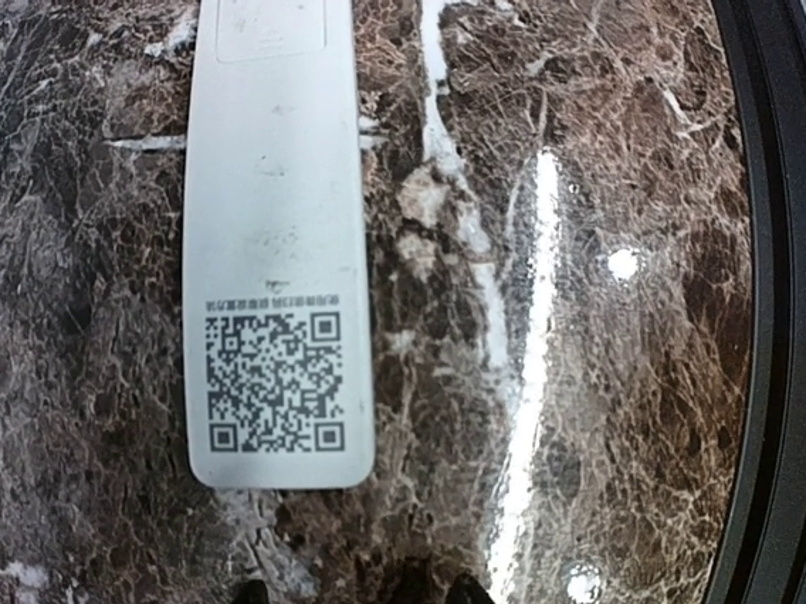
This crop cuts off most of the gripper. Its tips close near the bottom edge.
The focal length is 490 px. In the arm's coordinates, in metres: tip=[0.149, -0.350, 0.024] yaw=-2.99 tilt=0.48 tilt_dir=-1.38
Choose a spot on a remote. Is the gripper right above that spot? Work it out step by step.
Remote: at (274, 275)
Where the gripper would land: (362, 576)
Error right in the image ≈ -0.014 m
Error up in the image ≈ 0.066 m
Image right, in the arm's axes = (cos(yaw), sin(yaw)) = (cos(-2.99), sin(-2.99)) = (-0.989, -0.151)
Image up, in the arm's axes = (-sin(yaw), cos(yaw)) = (0.151, -0.989)
Move = error right × image right + error up × image up = -0.014 × (-0.989, -0.151) + 0.066 × (0.151, -0.989) = (0.024, -0.063) m
Target = tip + move = (0.149, -0.350) + (0.024, -0.063) = (0.173, -0.413) m
Length of the move = √(0.024² + (-0.063)²) = 0.067 m
Lined up (within 0.02 m)? 0.067 ≥ 0.02, so no
